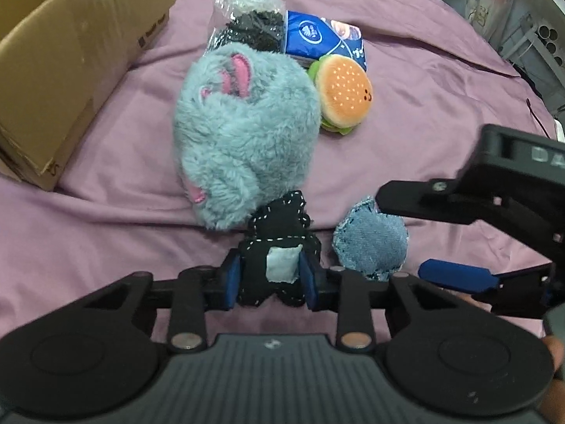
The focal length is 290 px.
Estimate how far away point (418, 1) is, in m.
0.345
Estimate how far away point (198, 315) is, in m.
0.070
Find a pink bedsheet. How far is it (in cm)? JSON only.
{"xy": [118, 214], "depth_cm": 14.1}
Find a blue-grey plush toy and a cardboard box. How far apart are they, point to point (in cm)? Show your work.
Blue-grey plush toy: pixel (248, 108), depth ≈ 12.8 cm
Cardboard box: pixel (57, 31), depth ≈ 9.9 cm
Difference across the image ≈ 10.5 cm
Depth difference = 12.8 - 9.9 = 2.9 cm
Total distance = sqrt(difference across the image^2 + depth difference^2) = sqrt(10.5^2 + 2.9^2) = 10.9 cm
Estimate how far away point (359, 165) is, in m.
0.197
